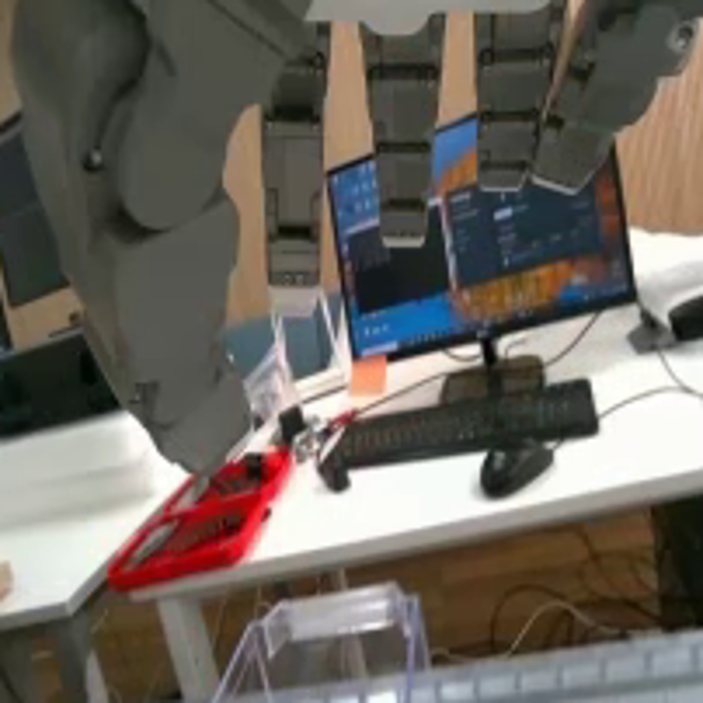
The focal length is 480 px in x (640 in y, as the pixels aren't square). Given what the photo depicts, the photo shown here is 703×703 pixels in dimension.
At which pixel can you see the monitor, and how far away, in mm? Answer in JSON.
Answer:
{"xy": [562, 252], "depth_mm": 858}

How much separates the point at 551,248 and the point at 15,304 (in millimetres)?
1281

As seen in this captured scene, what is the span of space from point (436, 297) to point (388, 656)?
707mm

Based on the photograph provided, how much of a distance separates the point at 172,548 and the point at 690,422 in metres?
0.741

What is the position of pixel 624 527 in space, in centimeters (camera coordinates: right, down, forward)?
(103.7, 50.3, 175.7)

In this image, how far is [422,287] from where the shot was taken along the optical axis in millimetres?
956

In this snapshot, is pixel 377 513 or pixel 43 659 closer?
pixel 377 513

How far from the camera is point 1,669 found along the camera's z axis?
1.697 m

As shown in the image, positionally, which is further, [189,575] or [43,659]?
[43,659]

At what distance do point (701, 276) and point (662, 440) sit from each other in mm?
433

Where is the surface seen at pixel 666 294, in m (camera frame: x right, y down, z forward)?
(0.610, -0.084, 0.893)

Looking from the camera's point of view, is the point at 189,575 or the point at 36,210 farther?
the point at 36,210

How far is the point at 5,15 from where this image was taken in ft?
9.230

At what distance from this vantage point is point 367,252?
3.256 feet

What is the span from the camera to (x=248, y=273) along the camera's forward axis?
110.97 inches

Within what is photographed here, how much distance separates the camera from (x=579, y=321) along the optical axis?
1.111 m

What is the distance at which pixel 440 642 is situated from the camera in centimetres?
156.5

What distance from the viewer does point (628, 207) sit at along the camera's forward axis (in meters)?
2.176
